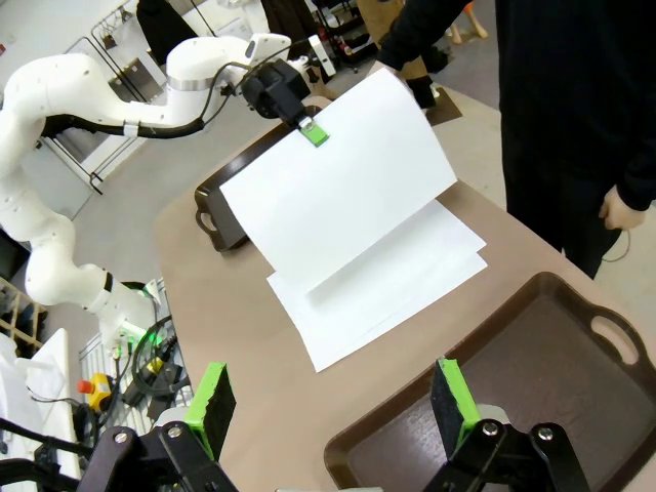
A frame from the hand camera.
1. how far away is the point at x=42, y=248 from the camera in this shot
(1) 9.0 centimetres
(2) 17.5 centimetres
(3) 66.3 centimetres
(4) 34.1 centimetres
3
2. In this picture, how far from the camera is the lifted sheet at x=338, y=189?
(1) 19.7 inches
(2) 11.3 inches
1
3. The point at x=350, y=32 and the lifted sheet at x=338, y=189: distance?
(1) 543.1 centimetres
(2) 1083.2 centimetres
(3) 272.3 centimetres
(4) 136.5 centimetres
3
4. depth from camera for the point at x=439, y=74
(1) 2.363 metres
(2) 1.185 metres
1
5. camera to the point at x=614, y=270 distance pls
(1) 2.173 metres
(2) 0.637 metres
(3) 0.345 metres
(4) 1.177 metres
4
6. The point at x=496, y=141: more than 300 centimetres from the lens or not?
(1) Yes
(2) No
2
